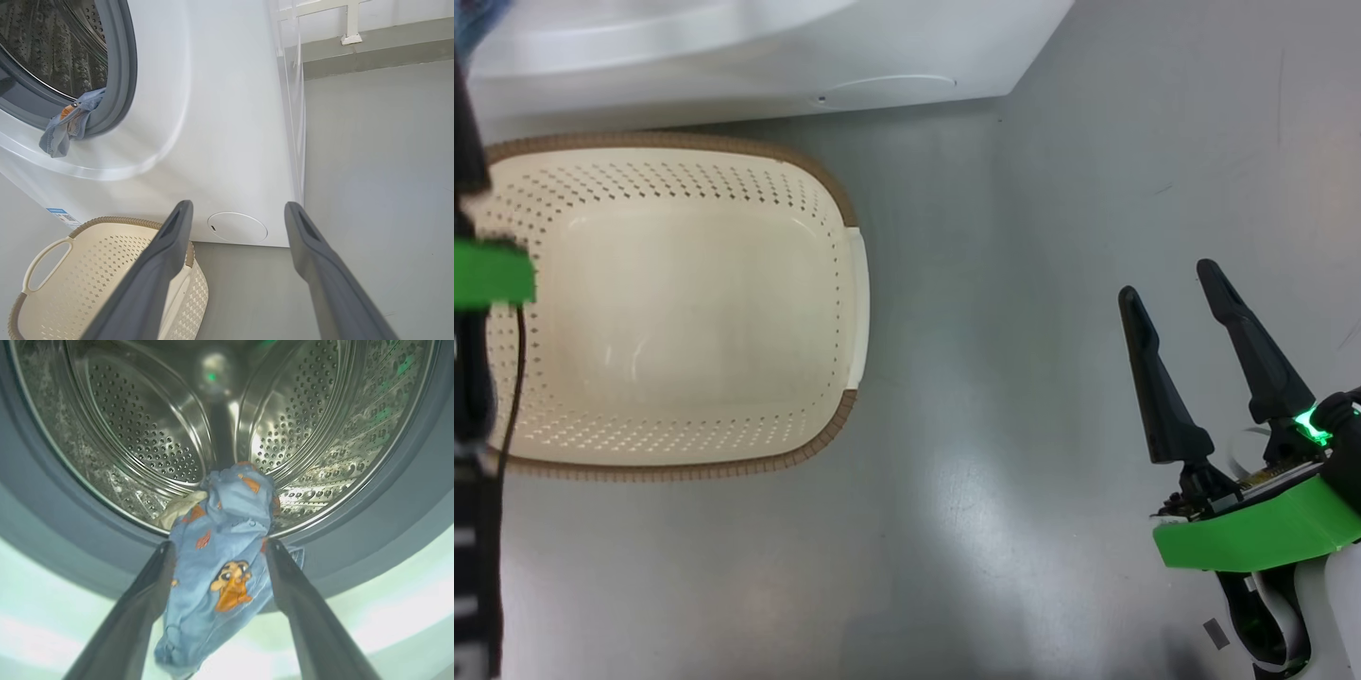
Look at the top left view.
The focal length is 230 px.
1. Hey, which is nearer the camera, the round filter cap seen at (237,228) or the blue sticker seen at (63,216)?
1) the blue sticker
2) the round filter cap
2
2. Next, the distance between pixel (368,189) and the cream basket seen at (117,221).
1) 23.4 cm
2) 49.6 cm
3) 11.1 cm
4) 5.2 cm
2
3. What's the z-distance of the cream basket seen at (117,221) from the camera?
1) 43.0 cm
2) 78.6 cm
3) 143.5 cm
1
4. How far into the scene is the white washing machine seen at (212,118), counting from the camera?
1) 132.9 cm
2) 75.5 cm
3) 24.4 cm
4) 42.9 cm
3
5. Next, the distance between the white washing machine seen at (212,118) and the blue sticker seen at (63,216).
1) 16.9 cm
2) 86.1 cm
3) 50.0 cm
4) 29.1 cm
3
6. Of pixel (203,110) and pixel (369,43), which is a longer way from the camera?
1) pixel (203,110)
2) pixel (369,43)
2
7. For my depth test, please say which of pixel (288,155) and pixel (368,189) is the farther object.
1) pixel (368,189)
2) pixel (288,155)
1
